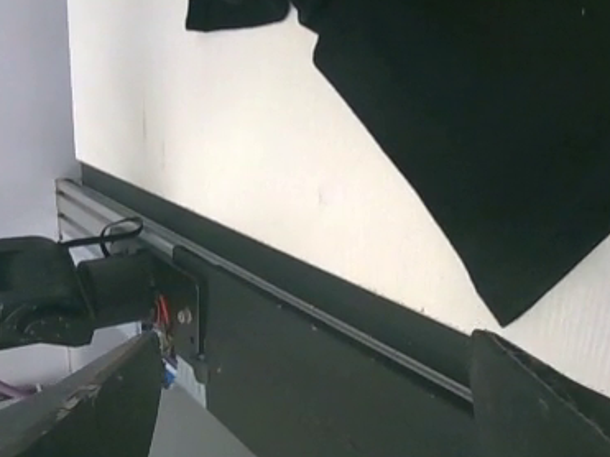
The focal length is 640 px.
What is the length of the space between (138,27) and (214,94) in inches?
5.74

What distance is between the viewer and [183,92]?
20.18 inches

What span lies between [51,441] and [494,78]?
0.231m

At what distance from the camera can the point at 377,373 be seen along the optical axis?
14.02 inches

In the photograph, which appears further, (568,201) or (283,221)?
(283,221)

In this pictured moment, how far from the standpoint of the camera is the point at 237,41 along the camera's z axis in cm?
43.5

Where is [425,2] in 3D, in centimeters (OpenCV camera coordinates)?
(5.3, -10.0, 28.8)

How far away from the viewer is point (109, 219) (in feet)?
2.259

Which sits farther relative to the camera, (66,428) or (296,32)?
(296,32)

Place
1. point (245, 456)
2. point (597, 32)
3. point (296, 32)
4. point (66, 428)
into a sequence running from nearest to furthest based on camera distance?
point (66, 428) < point (597, 32) < point (296, 32) < point (245, 456)

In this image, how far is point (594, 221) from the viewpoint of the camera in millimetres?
240

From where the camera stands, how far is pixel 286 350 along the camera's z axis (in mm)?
430

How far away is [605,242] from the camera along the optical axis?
23.8 centimetres

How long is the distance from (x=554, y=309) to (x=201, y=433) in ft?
1.284

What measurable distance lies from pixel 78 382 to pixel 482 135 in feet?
0.694

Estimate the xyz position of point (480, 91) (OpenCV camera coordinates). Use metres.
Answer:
(0.074, -0.058, 0.272)

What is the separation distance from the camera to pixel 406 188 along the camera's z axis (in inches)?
12.66

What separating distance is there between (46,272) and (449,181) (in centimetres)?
35.3

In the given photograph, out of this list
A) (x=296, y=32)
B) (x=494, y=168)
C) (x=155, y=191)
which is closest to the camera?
(x=494, y=168)

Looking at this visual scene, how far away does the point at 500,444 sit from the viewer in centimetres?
12.3

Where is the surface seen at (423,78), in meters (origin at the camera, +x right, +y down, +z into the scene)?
(0.054, -0.068, 0.296)

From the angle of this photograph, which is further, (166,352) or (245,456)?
(166,352)

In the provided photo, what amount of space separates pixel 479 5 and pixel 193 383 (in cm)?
40.8
